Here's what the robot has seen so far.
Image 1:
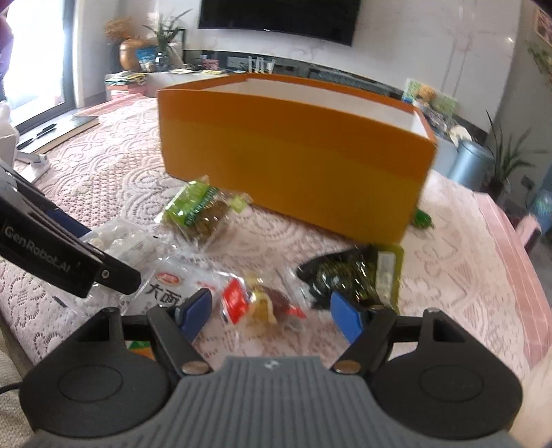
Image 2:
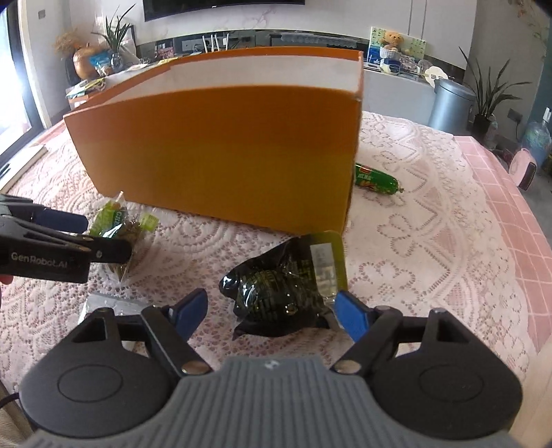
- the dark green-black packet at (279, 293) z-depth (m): 0.16
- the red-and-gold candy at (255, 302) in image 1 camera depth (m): 0.16
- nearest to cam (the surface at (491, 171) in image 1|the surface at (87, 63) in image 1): surface at (491, 171) in image 1
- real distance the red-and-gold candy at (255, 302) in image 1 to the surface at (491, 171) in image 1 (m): 2.01
